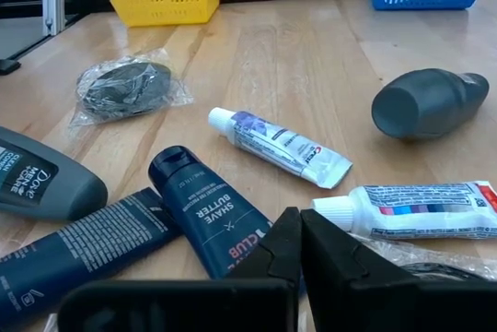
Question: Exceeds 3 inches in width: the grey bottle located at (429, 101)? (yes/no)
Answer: no

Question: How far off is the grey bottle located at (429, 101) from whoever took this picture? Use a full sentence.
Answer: The distance from the camera to the grey bottle located at (429, 101) is 17.4 centimeters.

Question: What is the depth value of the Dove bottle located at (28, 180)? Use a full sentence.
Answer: The Dove bottle located at (28, 180) is at a depth of 16.2 centimeters.

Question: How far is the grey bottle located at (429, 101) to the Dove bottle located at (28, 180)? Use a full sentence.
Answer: A straight line from the grey bottle located at (429, 101) to the Dove bottle located at (28, 180) would be 23.0 centimeters long.

